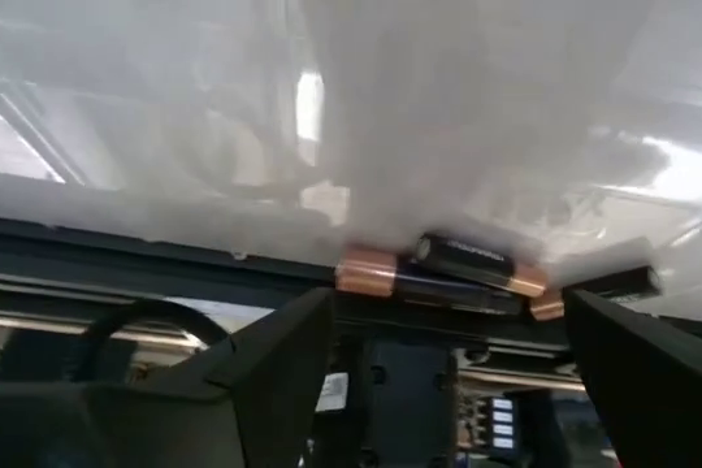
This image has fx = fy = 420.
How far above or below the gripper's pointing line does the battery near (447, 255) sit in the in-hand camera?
0.008 m up

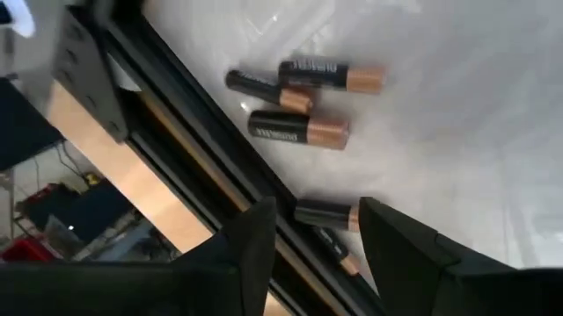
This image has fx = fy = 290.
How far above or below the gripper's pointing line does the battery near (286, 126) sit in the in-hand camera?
0.024 m up

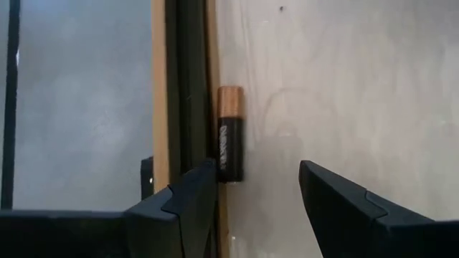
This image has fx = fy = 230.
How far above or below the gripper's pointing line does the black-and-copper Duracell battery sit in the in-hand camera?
0.024 m up

